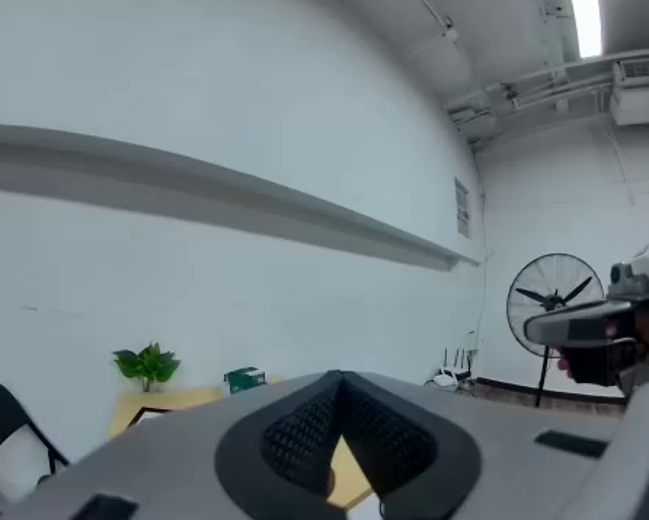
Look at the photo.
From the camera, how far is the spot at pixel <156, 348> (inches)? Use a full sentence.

The spot at pixel <156, 348> appears at a camera distance of 24.5 in.

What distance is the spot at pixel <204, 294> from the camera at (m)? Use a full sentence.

The range from the camera to the spot at pixel <204, 294> is 0.747 m.

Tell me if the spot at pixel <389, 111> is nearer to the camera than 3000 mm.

yes

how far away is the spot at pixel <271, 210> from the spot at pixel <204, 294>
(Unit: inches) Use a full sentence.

The straight-line distance between the spot at pixel <204, 294> and the spot at pixel <271, 210> is 17.1 in.

